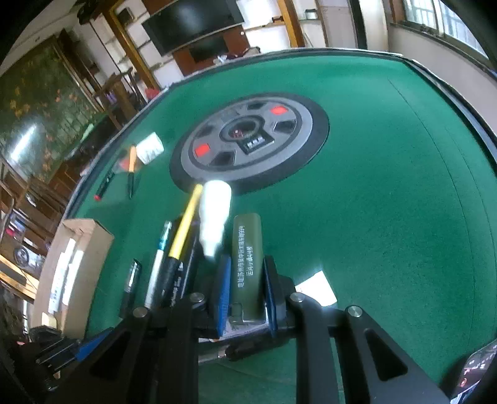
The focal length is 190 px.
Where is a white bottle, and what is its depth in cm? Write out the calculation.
Location: (216, 194)
Edge pixels: (208, 258), (217, 180)
Apparent size = √((217 - 208)² + (258 - 180)²) = 79 px
Actual size ≈ 6.8 cm
Distance from the camera = focal length × actual size / apparent size = 190 × 6.8 / 79 = 16.4 cm
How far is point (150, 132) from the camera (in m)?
0.38
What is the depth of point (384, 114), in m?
0.18
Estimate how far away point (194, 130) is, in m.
0.29
